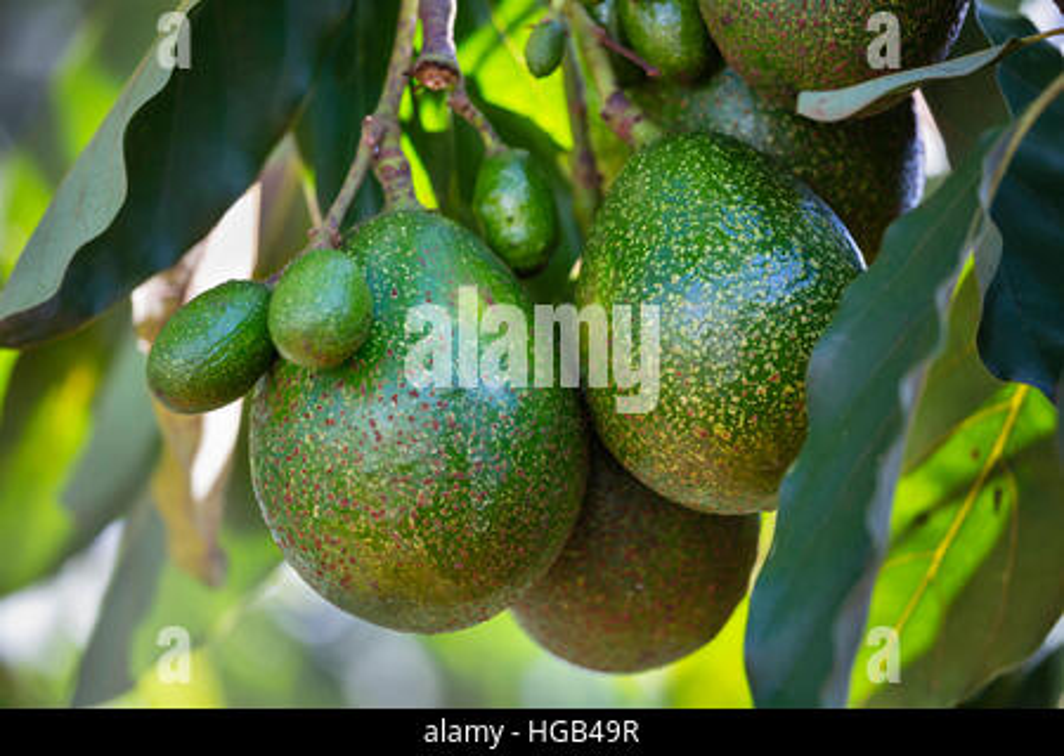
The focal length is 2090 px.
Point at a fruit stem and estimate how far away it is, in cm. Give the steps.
Position in the image: (580, 142)
Edge pixels: (571, 38), (589, 225)
Apparent size = sqrt((589 - 571)^2 + (225 - 38)^2) = 188 px
True size ≈ 5.3 cm
Depth = focal length * true size / apparent size = 2090 * 5.3 / 188 = 58.9 cm
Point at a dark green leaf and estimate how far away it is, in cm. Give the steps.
Position in the image: (852, 454)
Edge pixels: (776, 705), (984, 147)
Apparent size = sqrt((984 - 776)^2 + (705 - 147)^2) = 596 px
True size ≈ 12.3 cm
Depth = focal length * true size / apparent size = 2090 * 12.3 / 596 = 43.1 cm
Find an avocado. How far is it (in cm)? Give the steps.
Position in the image: (417, 452)
Edge pixels: (412, 211), (422, 631)
Apparent size = sqrt((422 - 412)^2 + (631 - 211)^2) = 420 px
True size ≈ 10.0 cm
Depth = focal length * true size / apparent size = 2090 * 10.0 / 420 = 49.8 cm
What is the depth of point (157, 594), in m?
0.735
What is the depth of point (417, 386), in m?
0.488
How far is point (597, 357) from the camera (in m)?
0.514
